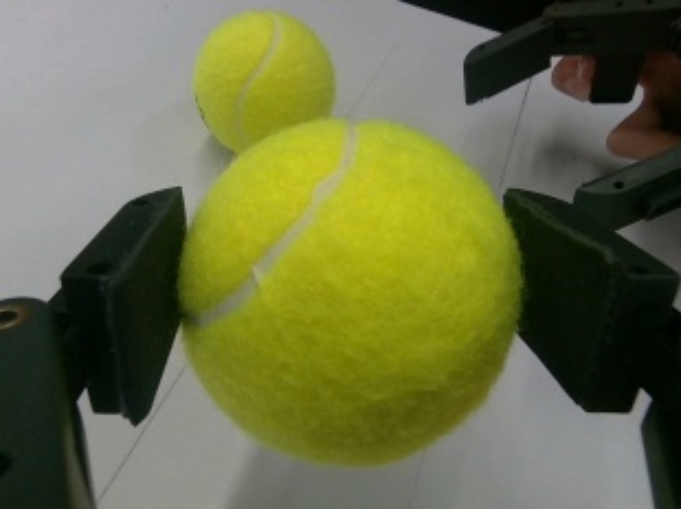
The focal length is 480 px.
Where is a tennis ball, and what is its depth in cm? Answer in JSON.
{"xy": [264, 73], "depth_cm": 19.6}
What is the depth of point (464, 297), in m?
0.078
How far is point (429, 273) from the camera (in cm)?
7.6
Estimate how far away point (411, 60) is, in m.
0.322
